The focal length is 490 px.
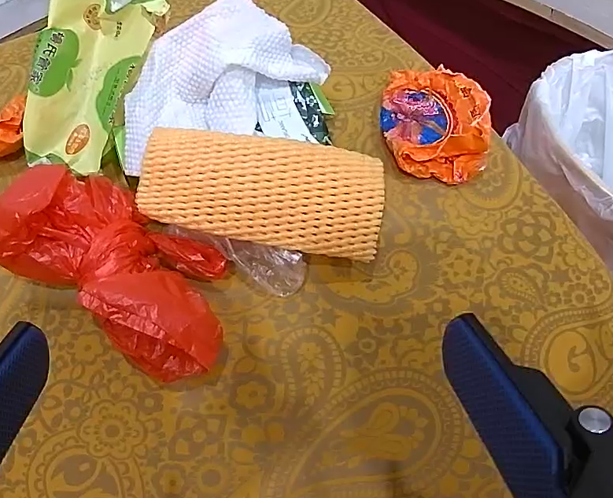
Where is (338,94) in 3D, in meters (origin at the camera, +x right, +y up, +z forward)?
(0.030, 0.135, 0.409)

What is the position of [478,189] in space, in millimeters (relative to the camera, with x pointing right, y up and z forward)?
(126, 40, 337)

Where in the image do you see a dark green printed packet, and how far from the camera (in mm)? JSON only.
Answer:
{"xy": [306, 106], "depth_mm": 315}

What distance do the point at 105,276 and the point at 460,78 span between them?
306 millimetres

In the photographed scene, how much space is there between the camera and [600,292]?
28.3cm

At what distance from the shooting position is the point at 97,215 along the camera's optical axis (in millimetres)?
256

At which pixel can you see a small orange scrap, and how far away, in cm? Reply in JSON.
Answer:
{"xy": [1, 133], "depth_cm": 35.1}

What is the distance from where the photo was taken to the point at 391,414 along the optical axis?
9.71 inches

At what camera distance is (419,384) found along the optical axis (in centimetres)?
25.6

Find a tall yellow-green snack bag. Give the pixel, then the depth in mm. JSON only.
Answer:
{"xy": [83, 70], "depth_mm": 313}

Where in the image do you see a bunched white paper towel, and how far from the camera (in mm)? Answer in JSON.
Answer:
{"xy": [225, 70], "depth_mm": 281}

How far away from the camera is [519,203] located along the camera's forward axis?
0.328 meters

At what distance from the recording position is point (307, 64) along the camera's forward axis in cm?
31.9

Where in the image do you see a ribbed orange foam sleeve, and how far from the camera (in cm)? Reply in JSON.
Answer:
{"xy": [264, 192], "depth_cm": 26.0}

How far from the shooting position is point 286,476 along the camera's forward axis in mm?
227

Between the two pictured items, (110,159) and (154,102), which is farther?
(110,159)

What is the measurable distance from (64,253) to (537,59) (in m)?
0.665

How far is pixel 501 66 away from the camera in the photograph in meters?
0.693

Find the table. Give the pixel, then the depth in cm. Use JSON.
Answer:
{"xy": [319, 495], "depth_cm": 22.1}

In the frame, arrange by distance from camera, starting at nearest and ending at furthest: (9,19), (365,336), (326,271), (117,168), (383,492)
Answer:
(383,492) → (365,336) → (326,271) → (117,168) → (9,19)

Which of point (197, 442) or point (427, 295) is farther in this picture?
point (427, 295)

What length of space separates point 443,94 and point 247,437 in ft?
0.953

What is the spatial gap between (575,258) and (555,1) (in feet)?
1.228
